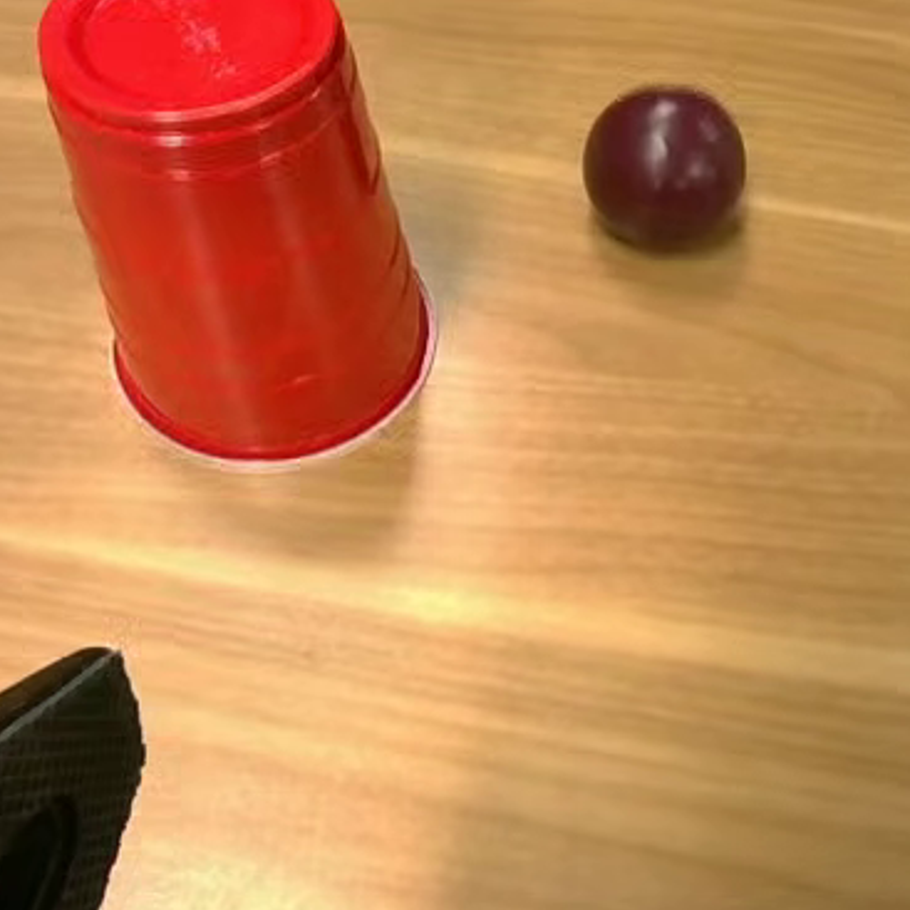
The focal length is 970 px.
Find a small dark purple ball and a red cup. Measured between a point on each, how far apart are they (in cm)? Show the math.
Small dark purple ball: pixel (663, 154), depth ≈ 30.3 cm
Red cup: pixel (271, 318), depth ≈ 23.6 cm
Difference across the image ≈ 11.5 cm
Depth difference = 30.3 - 23.6 = 6.7 cm
Straight-line distance = √(difference across the image² + depth difference²) = √(11.5² + 6.7²) = 13.3 cm
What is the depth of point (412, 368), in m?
0.292
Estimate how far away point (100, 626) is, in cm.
24.4
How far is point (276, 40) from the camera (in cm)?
20.6
